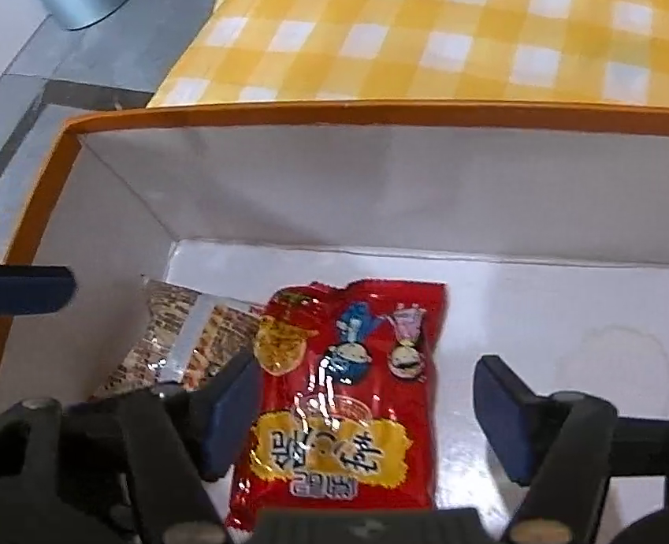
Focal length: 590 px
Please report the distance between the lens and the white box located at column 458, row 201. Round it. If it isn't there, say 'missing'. 9 in.
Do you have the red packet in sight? Yes.
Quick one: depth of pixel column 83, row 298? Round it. 10 in.
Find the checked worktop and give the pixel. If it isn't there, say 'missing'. column 576, row 12
